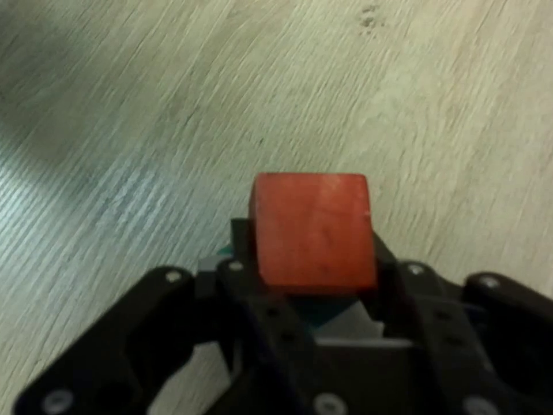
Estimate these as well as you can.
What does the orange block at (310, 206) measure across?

1.6 inches

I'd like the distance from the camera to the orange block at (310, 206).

5.8 inches

